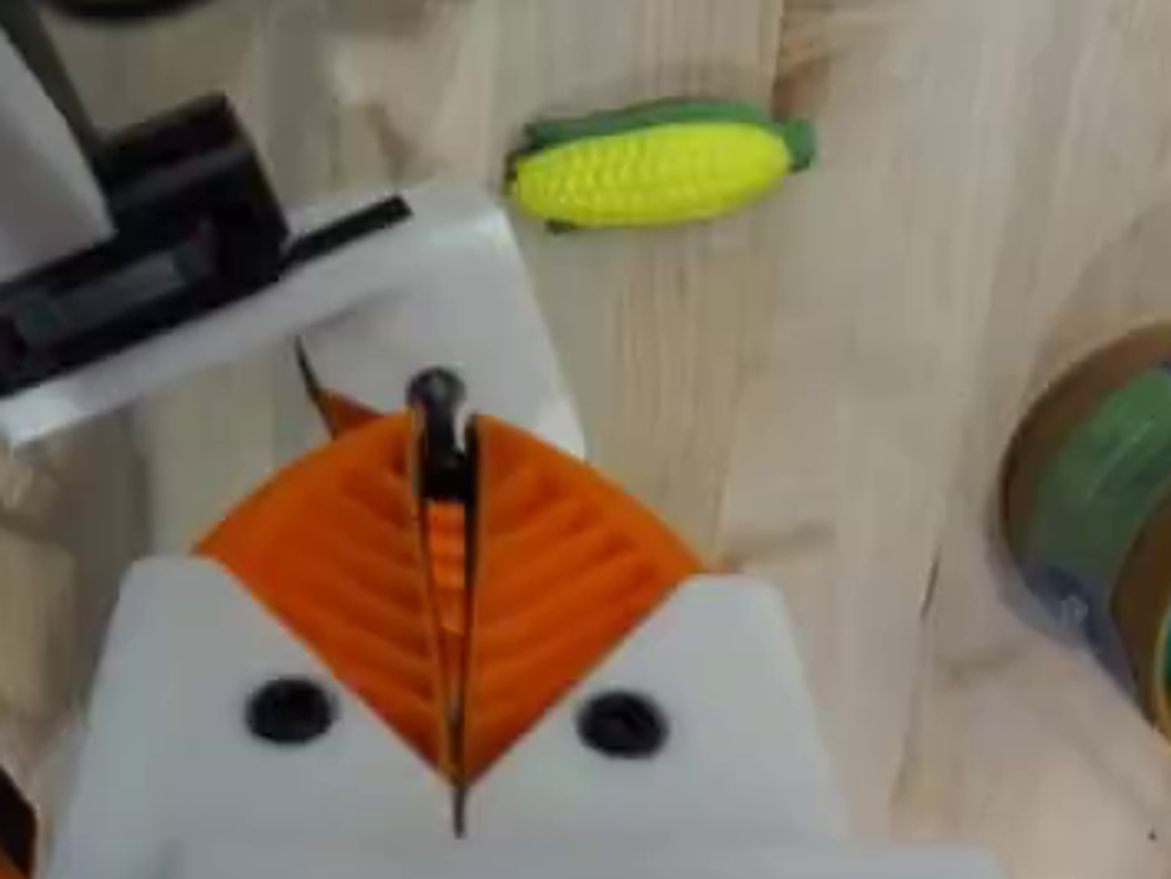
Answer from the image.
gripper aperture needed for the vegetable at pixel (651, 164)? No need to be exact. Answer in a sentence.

The true width of the vegetable at pixel (651, 164) is 4 centimeters.

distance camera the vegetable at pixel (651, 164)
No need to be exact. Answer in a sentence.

Looking through the camera, the vegetable at pixel (651, 164) is about 36 centimeters away.

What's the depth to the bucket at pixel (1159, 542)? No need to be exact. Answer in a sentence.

From where the picture was taken, the bucket at pixel (1159, 542) is about 37 centimeters away.

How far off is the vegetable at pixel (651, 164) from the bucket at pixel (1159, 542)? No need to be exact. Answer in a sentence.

The bucket at pixel (1159, 542) and the vegetable at pixel (651, 164) are 20 centimeters apart.

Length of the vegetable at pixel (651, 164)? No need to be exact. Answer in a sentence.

The estimate for the length of the vegetable at pixel (651, 164) is 10 centimeters.

